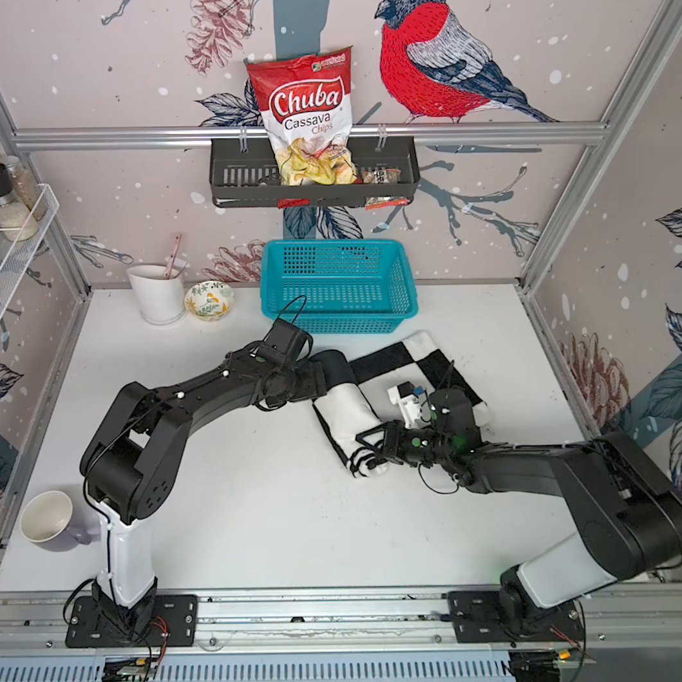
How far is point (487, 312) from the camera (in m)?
1.202
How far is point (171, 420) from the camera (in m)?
0.512
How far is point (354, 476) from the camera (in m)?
0.881
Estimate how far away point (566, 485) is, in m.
0.497
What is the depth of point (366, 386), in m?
1.028
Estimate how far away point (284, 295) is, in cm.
121.4
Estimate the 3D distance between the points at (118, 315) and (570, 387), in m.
1.102
